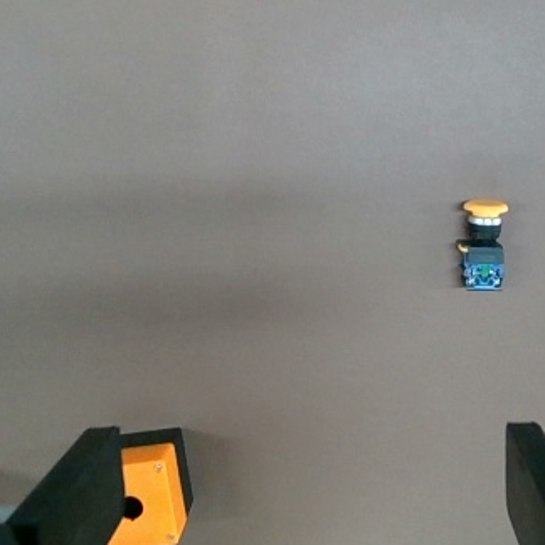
the yellow-orange-capped button located at x=485, y=248 forward separation from fingertips along the gripper's pointing direction (mm): 404
sideways alignment to the yellow-orange-capped button located at x=485, y=248 (mm; count right as positive): 127
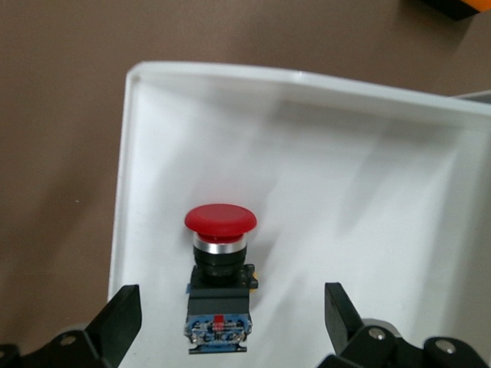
sideways alignment to the button located at x=221, y=263 (mm; positive means right): -6
